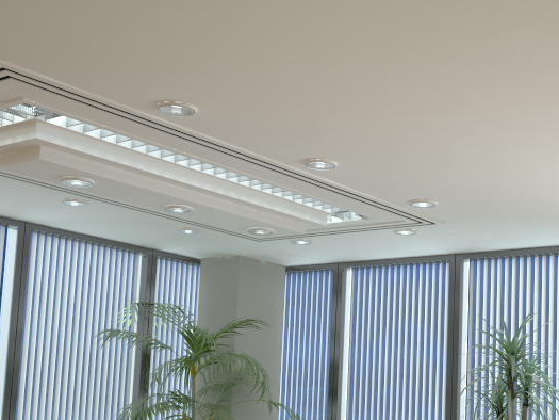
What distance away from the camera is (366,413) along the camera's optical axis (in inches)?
396

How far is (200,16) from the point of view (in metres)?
4.22

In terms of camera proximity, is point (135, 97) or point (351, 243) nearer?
point (135, 97)

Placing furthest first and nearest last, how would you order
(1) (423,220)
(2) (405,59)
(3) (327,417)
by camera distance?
(3) (327,417), (1) (423,220), (2) (405,59)

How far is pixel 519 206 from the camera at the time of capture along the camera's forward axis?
7.38 m

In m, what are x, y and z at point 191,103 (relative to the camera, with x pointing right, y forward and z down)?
(-0.49, 5.40, -0.59)

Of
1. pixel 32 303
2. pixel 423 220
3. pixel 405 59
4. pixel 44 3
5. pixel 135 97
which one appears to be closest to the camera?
pixel 44 3

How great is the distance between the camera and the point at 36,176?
6.53 metres

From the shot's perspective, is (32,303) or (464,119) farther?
(32,303)

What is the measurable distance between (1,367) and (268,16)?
585 centimetres

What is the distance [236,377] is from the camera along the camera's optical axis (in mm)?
9579

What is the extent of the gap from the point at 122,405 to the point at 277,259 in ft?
7.63

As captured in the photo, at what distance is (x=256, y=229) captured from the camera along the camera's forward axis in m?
7.87

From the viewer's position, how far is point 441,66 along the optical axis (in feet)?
15.1

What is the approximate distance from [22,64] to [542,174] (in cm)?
346

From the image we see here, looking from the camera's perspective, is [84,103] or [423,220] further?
[423,220]

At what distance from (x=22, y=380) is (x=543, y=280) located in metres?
5.13

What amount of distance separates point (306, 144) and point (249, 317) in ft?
15.5

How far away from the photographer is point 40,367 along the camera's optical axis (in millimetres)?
9298

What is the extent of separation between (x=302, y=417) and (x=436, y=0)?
297 inches

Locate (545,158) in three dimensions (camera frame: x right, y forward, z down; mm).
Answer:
(1721, 6023, -335)

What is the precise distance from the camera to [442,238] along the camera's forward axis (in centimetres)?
885

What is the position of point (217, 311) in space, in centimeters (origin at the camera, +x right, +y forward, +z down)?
(-69, 1051, 114)
